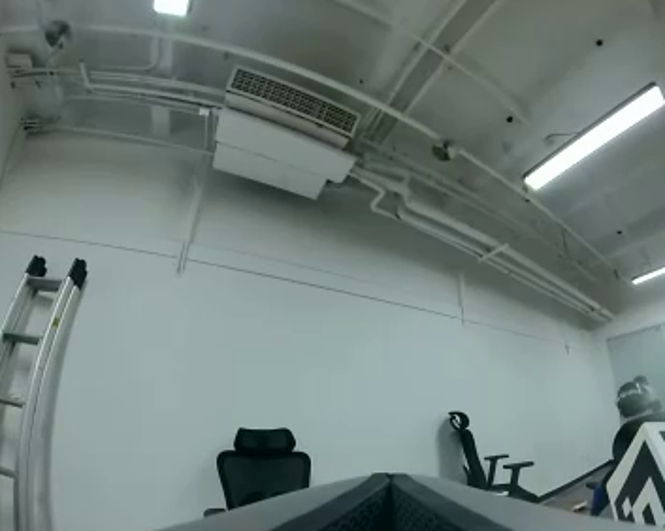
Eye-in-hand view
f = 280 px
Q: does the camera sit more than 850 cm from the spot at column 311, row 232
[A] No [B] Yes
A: B
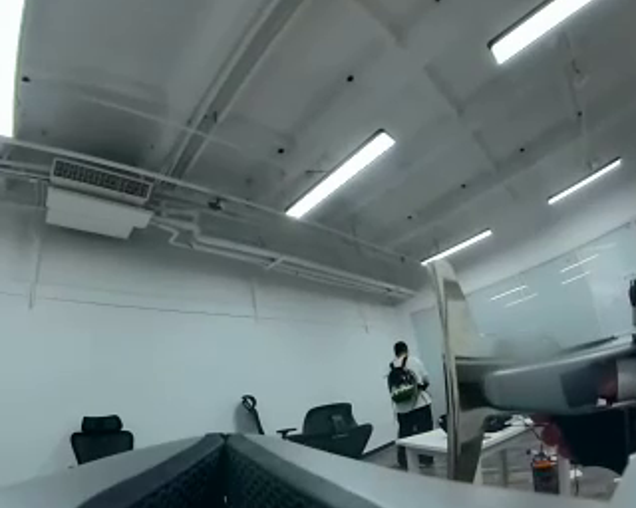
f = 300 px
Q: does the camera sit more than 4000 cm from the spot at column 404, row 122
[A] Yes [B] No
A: B
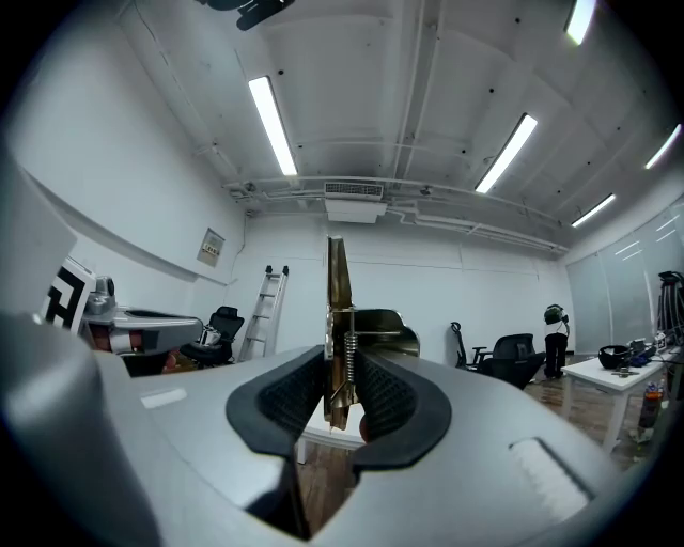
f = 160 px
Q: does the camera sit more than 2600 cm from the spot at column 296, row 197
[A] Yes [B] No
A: B
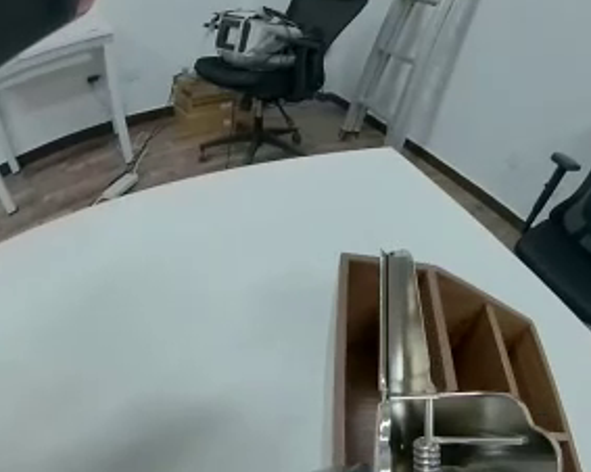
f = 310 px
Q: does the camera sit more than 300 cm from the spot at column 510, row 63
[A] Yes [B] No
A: A
